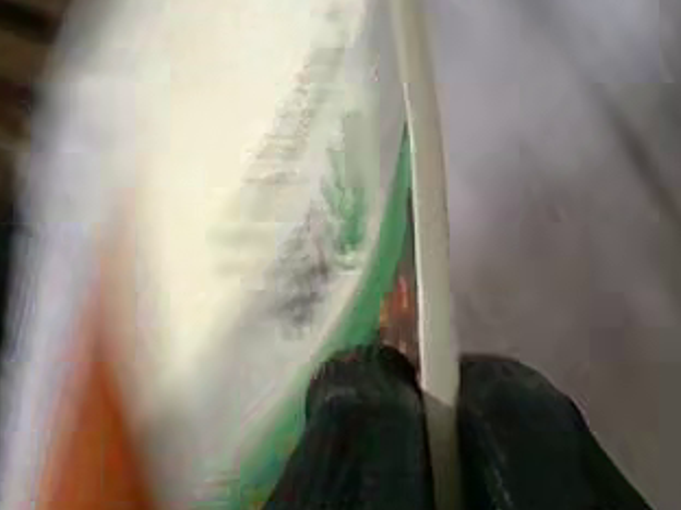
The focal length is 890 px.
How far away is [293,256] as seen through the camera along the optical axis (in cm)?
16.4

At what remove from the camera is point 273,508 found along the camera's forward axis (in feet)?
0.234

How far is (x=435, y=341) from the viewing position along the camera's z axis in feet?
0.282

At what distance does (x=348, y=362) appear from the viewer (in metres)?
0.088

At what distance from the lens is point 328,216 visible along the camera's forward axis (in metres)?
0.149

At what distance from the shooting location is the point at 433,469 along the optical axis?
77 mm

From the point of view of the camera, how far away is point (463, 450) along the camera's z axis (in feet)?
0.253

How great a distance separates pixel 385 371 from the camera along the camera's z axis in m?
0.084
